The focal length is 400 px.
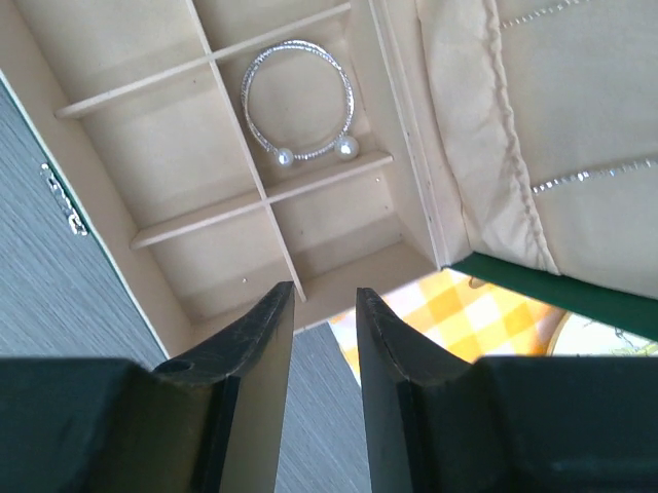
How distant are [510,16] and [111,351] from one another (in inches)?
11.72

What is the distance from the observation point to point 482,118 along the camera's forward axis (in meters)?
0.18

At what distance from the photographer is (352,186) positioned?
0.883 feet

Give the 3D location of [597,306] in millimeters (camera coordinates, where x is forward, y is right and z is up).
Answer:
(172, 116, -26)

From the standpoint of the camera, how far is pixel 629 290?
16.8cm

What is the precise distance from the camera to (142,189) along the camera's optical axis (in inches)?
9.52

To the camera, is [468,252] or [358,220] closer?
[468,252]

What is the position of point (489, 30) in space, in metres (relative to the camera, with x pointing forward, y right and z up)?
(0.158, 0.063, 0.086)

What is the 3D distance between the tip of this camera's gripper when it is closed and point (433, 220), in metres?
0.10

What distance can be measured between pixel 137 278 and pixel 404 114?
165mm

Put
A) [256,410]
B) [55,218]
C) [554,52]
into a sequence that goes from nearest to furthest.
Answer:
1. [256,410]
2. [554,52]
3. [55,218]

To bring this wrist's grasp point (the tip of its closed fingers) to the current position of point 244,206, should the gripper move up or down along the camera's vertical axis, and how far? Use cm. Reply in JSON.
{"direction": "up", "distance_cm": 4.0}

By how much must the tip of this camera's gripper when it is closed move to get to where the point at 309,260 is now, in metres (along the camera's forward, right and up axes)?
(0.130, -0.011, 0.008)

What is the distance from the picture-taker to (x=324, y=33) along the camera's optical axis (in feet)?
0.77

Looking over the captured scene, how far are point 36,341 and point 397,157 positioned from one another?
0.26m

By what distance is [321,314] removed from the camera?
0.779 feet

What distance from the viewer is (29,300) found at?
0.25 metres

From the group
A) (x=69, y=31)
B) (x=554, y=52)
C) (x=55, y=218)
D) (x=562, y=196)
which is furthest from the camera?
(x=55, y=218)

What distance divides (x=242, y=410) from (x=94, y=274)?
236 millimetres

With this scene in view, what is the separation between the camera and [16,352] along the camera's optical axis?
261 millimetres

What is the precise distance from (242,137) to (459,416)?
0.20m

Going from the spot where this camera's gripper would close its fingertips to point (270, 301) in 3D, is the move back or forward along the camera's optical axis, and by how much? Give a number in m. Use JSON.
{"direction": "back", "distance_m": 0.028}

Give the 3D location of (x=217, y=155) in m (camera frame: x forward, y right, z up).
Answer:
(0.245, -0.069, 0.055)

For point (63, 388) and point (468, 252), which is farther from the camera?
point (468, 252)

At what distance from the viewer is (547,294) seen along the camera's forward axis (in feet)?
0.63

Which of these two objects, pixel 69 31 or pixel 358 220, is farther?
pixel 358 220

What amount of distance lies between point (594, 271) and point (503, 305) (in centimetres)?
15.9
